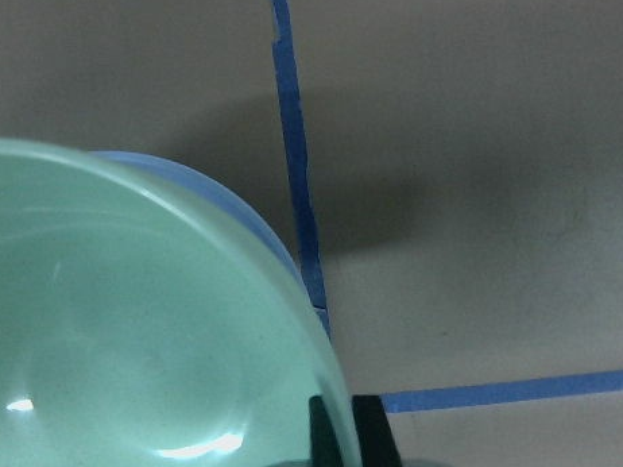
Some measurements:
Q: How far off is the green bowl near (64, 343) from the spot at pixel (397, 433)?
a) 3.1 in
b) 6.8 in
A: b)
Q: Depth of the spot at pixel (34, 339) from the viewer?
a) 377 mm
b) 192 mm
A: b)
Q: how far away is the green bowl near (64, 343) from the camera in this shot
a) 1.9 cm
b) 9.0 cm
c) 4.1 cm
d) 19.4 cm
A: d)
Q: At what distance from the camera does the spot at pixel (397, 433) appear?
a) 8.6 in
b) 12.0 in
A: b)
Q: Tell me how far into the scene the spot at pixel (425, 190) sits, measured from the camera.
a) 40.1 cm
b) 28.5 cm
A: b)
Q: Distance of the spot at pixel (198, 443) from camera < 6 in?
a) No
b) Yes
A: a)
